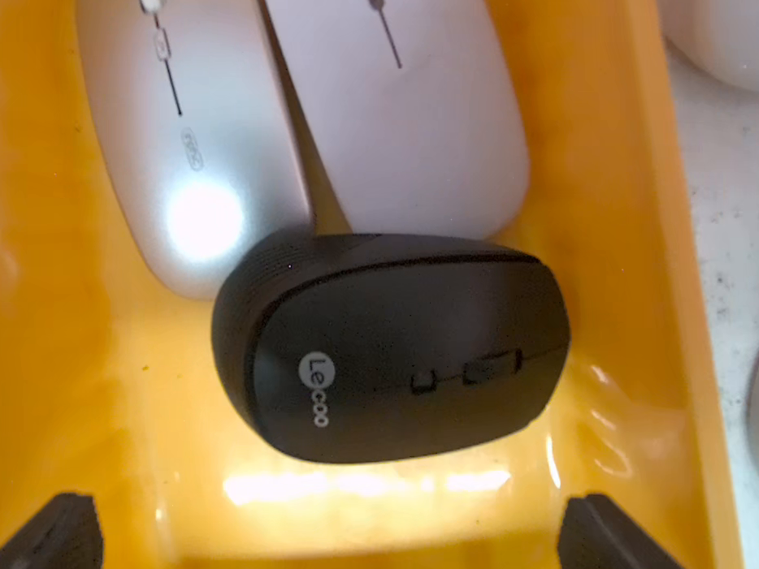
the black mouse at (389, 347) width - 5.8 cm
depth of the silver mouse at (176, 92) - 15.6 cm
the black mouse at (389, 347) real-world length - 9.7 cm
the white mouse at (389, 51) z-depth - 15.5 cm
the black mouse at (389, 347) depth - 13.9 cm
